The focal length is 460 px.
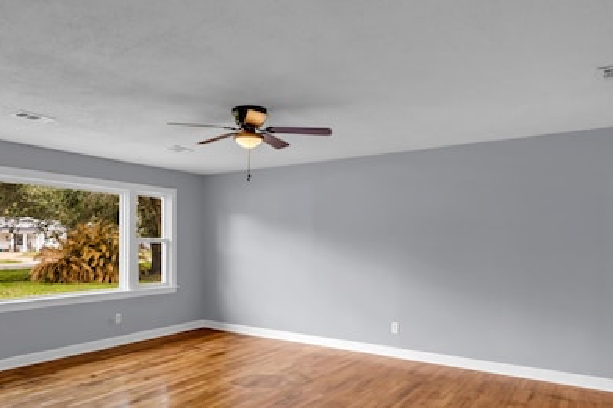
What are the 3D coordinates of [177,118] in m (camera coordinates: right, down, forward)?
(-1.15, -0.74, 4.08)

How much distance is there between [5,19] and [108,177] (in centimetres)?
380

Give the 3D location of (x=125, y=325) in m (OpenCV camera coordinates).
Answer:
(-2.47, 1.67, 5.97)

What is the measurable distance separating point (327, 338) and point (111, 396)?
3.01 metres

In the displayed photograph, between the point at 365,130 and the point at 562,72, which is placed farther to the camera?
the point at 365,130

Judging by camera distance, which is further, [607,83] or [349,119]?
[349,119]

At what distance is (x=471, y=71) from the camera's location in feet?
10.5

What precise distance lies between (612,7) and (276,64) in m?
1.70

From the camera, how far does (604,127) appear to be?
471 cm

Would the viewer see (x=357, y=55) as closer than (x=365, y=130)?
Yes

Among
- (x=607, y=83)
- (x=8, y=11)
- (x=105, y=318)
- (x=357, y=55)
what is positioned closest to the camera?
(x=8, y=11)

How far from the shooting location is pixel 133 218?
6.22 metres

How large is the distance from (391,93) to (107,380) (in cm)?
372

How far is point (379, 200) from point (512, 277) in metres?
1.72

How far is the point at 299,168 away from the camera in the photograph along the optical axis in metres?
6.54

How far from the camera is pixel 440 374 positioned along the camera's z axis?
491cm

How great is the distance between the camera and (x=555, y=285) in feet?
15.8

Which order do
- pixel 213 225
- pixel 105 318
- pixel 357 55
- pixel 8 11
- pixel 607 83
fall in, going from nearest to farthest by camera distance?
pixel 8 11 < pixel 357 55 < pixel 607 83 < pixel 105 318 < pixel 213 225

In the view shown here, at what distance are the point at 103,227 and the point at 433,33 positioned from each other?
5.34m

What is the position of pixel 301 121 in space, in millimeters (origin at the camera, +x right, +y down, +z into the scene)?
(-68, -723, 4247)

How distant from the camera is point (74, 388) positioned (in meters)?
4.03

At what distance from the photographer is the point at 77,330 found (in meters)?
5.36

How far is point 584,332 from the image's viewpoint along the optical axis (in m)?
4.64
